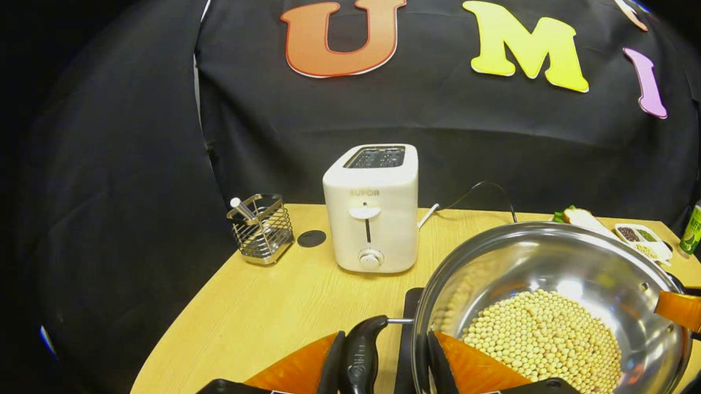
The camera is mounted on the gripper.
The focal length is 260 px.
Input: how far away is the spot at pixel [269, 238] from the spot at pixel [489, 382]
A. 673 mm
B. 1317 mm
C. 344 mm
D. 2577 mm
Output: C. 344 mm
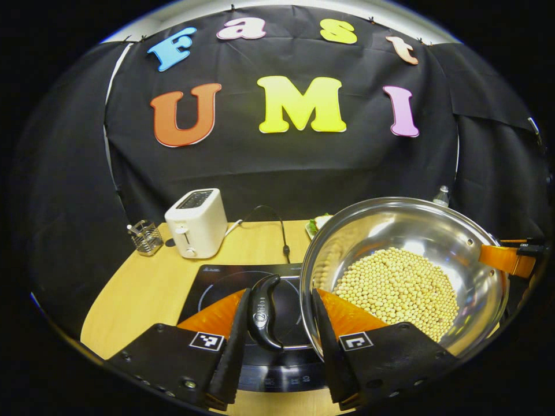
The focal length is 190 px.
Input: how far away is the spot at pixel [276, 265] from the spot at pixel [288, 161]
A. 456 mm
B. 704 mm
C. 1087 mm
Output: A. 456 mm
